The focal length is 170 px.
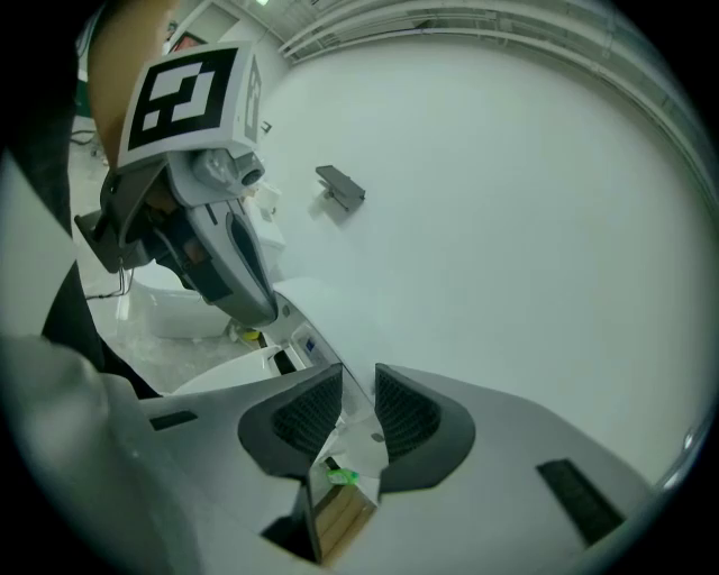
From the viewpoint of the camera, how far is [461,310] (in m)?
0.488

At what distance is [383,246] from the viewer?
0.625 m

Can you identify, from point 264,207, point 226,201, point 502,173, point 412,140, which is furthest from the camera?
point 264,207

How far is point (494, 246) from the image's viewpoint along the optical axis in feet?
1.459

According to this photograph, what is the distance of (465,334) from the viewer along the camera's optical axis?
0.476 meters

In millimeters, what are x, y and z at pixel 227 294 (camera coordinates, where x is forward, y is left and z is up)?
(98, 90, -7)

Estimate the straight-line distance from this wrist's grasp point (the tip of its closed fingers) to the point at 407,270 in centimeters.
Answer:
51.4

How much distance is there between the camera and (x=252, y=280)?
11.6cm

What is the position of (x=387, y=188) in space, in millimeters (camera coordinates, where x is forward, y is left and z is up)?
(625, -107, 388)

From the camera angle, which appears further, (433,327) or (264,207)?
(264,207)

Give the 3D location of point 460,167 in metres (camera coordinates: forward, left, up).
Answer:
(0.491, -0.361, 0.423)

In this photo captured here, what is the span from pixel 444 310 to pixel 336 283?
435mm

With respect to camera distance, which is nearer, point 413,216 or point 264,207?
point 413,216

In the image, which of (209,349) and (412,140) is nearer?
(412,140)

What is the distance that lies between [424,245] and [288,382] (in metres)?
0.571

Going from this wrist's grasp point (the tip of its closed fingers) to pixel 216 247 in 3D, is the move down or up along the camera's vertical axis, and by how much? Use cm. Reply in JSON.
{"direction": "up", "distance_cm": 7.5}

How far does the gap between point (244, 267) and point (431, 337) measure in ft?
1.831

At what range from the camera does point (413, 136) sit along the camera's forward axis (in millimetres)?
570

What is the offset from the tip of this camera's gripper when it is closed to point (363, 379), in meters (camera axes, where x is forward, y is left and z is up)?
(0.007, -0.009, -0.015)

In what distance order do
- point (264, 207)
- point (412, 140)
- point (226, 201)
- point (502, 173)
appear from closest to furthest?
point (226, 201), point (502, 173), point (412, 140), point (264, 207)

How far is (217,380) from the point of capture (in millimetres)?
380

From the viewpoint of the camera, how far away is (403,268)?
23.05 inches

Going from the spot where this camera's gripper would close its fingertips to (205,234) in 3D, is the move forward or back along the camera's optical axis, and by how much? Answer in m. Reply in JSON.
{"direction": "back", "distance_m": 0.034}

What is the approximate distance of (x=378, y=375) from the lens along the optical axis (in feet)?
0.350

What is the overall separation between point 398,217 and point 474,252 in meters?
0.294

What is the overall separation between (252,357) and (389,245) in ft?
2.031

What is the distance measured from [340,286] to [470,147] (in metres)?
0.760
